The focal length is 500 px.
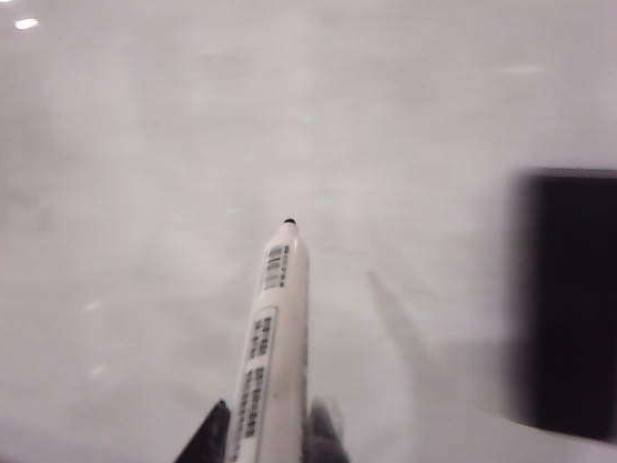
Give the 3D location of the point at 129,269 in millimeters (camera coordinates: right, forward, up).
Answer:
(-129, 365, -27)

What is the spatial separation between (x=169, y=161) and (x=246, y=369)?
0.811ft

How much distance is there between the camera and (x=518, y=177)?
245 millimetres

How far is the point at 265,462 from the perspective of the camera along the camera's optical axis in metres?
0.08

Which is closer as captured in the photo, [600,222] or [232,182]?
[600,222]

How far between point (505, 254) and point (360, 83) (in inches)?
4.56

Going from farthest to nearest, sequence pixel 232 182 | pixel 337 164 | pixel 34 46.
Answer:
pixel 34 46
pixel 232 182
pixel 337 164

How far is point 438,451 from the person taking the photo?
30.4 cm

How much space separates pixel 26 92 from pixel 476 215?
311 mm

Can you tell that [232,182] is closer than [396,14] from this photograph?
No

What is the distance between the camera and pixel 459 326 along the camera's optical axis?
27.8 cm

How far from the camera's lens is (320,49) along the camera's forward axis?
0.27 m

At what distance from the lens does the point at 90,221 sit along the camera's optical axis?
0.37m

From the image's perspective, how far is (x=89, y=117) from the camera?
1.111 ft

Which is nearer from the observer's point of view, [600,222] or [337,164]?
[600,222]

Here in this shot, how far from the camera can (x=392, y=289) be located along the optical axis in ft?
0.94

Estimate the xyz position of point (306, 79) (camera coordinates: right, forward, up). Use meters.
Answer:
(-0.001, 0.274, 0.083)

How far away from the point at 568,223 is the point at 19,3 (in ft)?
1.17

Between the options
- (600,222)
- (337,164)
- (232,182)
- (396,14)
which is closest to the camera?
(600,222)

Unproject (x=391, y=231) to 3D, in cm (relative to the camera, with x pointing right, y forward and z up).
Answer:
(4.6, 27.9, 0.0)

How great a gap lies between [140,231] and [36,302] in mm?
136

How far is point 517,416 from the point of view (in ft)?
0.91

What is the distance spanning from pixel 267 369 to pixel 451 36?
20.0cm
